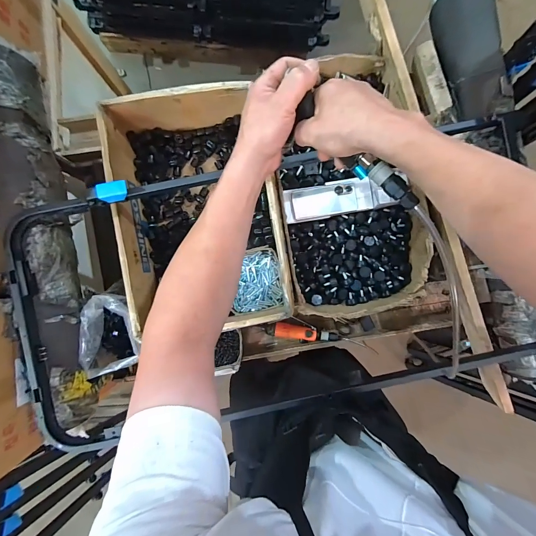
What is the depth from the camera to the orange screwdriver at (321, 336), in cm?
81.3
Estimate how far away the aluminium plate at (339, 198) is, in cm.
71.9
